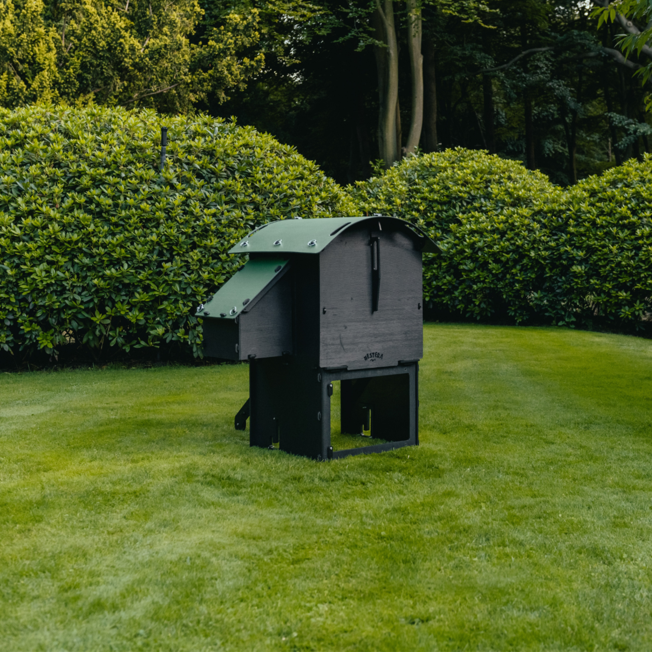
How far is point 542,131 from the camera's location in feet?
105

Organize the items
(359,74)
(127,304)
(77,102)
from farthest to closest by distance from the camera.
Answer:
1. (359,74)
2. (77,102)
3. (127,304)

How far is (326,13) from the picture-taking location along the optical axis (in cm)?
1989

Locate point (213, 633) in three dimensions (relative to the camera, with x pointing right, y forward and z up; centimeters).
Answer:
(-44, 288, -120)

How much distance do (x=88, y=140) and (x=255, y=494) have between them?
6104mm

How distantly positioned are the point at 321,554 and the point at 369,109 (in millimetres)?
25369

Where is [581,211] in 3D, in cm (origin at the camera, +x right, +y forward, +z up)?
(426, 1236, 190)

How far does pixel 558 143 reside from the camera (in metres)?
31.7

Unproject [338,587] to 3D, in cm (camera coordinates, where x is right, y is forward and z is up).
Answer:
(5, 329, -116)

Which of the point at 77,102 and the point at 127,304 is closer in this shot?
the point at 127,304

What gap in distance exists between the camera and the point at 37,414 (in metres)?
6.79

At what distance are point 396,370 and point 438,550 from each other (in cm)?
201

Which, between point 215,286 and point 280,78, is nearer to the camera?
point 215,286

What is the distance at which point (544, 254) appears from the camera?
12.5 metres

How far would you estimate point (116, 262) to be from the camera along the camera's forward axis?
355 inches

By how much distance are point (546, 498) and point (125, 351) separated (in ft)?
22.5

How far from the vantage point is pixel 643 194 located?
11883mm

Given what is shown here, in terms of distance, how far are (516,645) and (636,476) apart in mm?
2532

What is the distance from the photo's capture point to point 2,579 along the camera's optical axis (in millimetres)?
3283

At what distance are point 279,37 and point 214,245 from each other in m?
16.5

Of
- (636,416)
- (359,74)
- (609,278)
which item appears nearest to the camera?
(636,416)

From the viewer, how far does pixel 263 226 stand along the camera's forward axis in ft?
19.1
